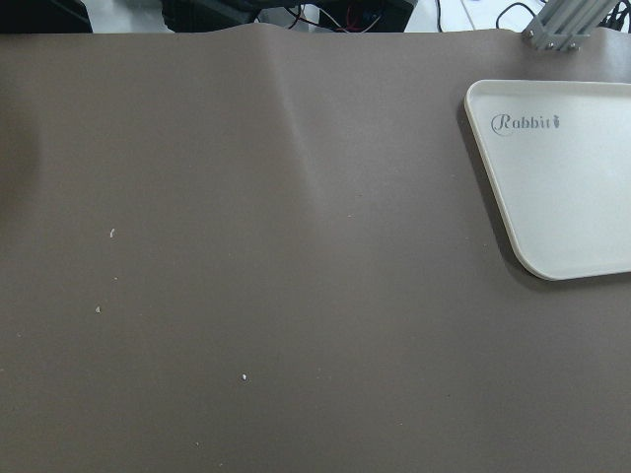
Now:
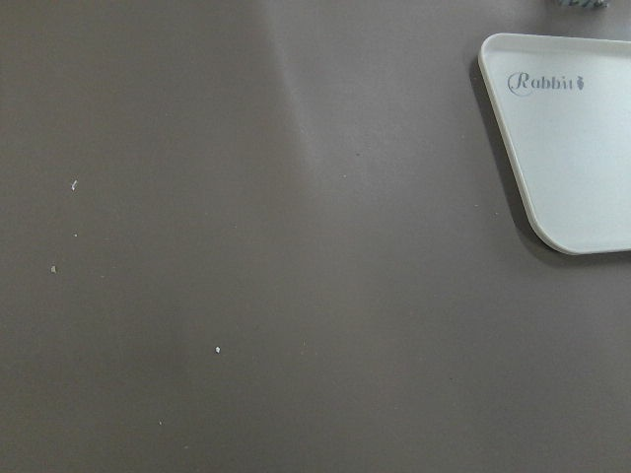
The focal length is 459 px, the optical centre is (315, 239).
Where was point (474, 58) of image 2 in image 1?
[461, 103]
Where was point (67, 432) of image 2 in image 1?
[117, 454]
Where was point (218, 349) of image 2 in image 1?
[244, 376]
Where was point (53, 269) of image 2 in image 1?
[98, 310]
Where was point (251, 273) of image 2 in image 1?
[271, 307]
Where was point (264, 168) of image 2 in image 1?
[278, 211]
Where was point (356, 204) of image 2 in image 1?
[360, 241]
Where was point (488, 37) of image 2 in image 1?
[472, 84]
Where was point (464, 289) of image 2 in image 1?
[458, 314]
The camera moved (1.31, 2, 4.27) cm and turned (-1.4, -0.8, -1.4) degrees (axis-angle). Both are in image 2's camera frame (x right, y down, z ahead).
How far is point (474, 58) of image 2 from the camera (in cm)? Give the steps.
In image 1: (461, 103)
Lens distortion: small
With the camera's turn undone = (461, 103) rotated by (1.4, 0.8, 1.4) degrees = (473, 94)
Parallax in y = 94 − 58 = 36 px
Pixels from centre = 94 − 239 = -145 px
Depth = (focal length × move down − pixels from centre × move ahead) ÷ parallax = (459 × 2 − (-145) × 4.27) ÷ 36 = (918 − (-619.15)) ÷ 36 = 1537.15 ÷ 36 = 42.7 cm
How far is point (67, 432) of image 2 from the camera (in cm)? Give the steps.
In image 1: (117, 454)
Lens distortion: small
With the camera's turn undone = (117, 454) rotated by (1.4, 0.8, 1.4) degrees = (122, 435)
Parallax in x = 122 − 67 = 55 px
Pixels from centre = 122 − 315 = -193 px
Depth = (focal length × move right − pixels from centre × move ahead) ÷ parallax = (459 × 1.31 − (-193) × 4.27) ÷ 55 = (601.29 − (-824.11)) ÷ 55 = 1425.4 ÷ 55 = 25.9 cm
